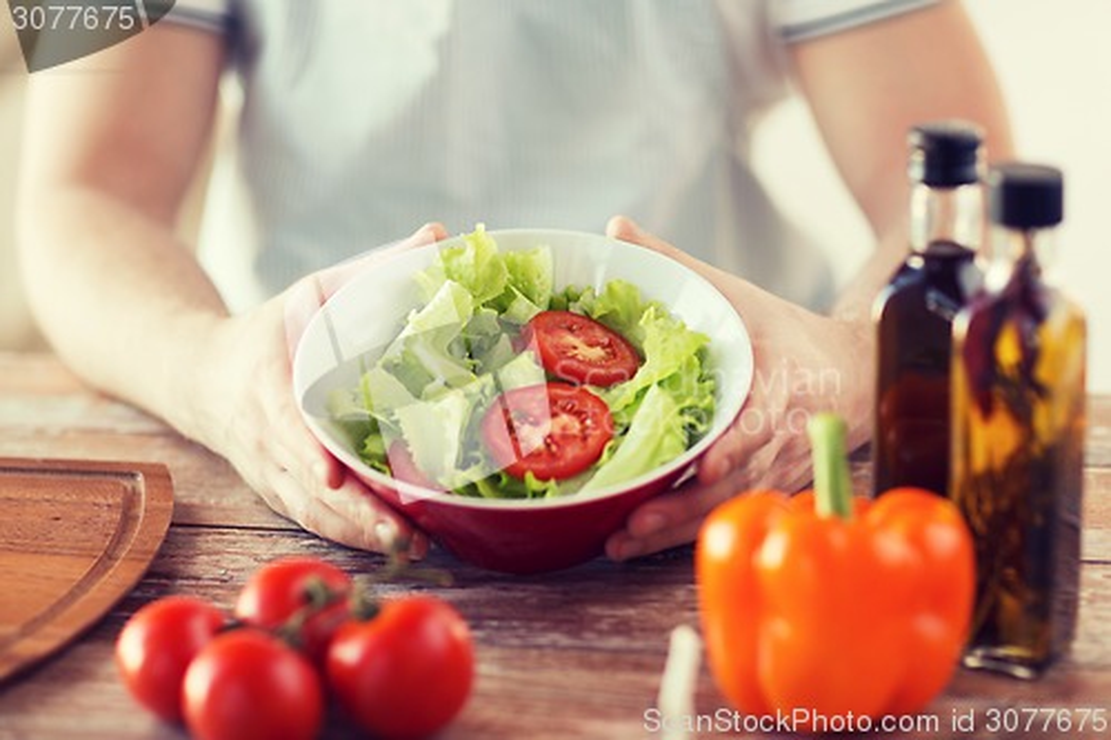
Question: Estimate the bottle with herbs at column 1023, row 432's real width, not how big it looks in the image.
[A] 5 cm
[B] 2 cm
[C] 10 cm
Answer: [A]

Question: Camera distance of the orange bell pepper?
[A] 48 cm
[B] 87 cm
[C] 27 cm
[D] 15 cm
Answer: [B]

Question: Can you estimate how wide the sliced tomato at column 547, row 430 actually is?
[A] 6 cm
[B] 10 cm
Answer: [A]

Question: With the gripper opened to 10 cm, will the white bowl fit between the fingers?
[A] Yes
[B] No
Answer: [B]

